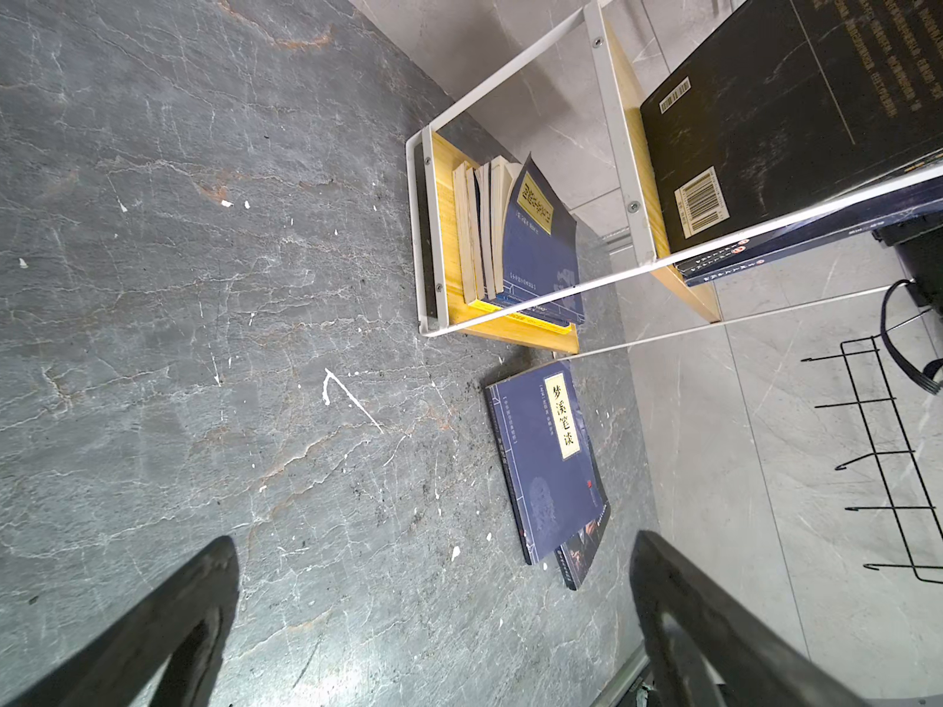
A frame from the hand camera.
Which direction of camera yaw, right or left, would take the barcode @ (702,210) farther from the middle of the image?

Left

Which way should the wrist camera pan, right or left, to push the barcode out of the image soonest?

Left

